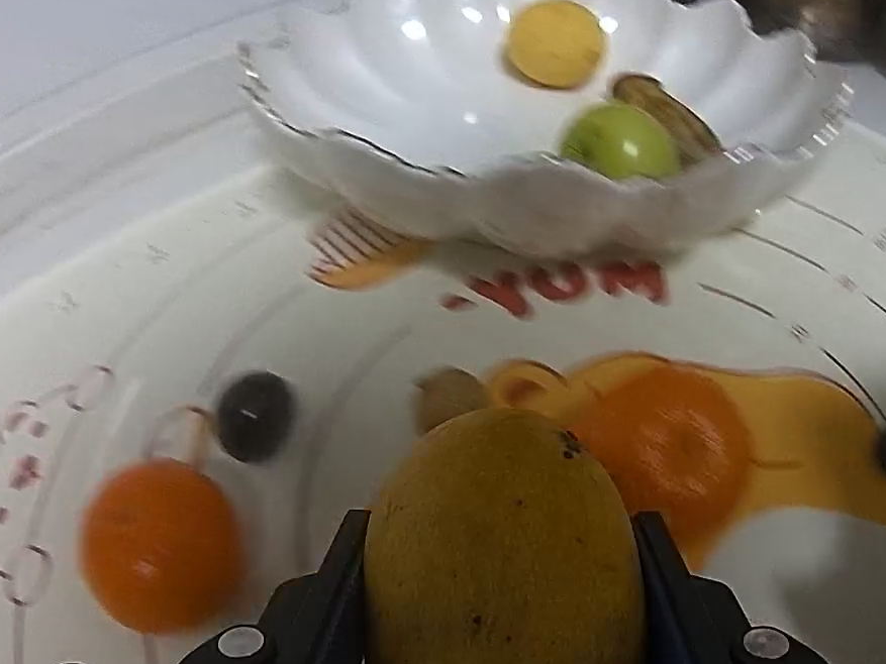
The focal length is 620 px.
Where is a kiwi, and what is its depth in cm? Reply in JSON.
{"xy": [449, 395], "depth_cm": 17.7}
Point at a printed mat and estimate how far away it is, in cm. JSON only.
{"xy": [813, 307], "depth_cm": 23.2}
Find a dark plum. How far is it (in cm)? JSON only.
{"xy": [254, 413], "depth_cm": 17.1}
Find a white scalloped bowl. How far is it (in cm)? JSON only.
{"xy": [409, 85], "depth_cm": 33.6}
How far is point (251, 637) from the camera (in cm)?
7.5
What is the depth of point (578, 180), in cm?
16.6
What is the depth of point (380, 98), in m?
0.323
